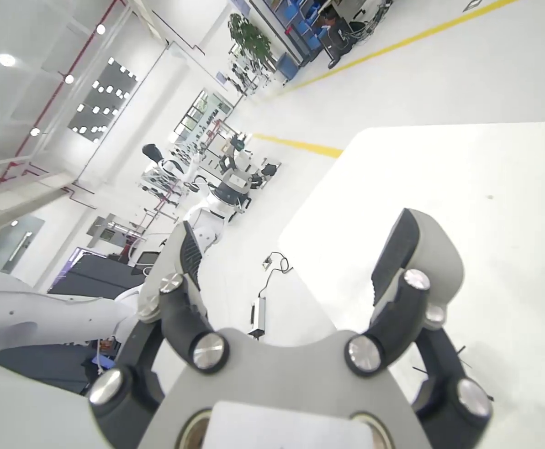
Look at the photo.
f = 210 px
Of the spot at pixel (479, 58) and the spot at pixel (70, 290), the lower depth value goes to the spot at pixel (479, 58).
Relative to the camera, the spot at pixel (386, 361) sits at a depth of 0.06 m.
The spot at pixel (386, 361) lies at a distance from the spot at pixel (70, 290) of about 4.91 m.
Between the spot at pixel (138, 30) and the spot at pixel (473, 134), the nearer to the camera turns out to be the spot at pixel (473, 134).
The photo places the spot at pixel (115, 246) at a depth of 6.62 m.
